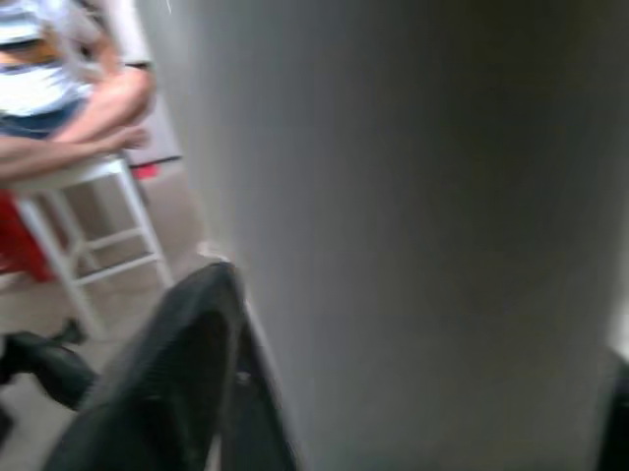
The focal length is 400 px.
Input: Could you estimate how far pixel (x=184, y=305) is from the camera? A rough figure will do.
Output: 69 mm
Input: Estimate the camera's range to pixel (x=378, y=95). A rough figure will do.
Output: 43 mm
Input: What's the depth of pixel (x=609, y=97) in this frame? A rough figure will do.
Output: 46 mm
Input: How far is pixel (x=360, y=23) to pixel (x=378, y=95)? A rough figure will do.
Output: 7 mm
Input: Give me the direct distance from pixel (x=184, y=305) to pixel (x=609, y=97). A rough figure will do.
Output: 67 mm
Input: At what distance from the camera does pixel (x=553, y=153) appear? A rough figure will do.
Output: 46 mm
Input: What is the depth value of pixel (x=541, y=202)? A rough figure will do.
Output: 49 mm
